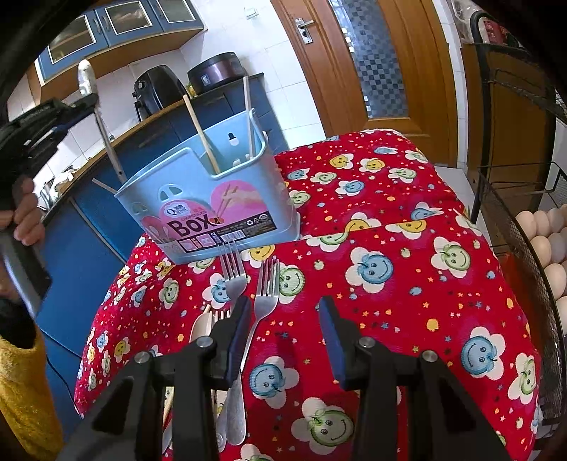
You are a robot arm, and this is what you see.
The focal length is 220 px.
- Which is at a greater distance from the camera, pixel 143,269 or pixel 422,231?
- pixel 143,269
- Measure the red smiley tablecloth @ 408,283 to pixel 175,99, straight line.
- 115 centimetres
- From the camera, how far is pixel 391,272?
- 15 centimetres
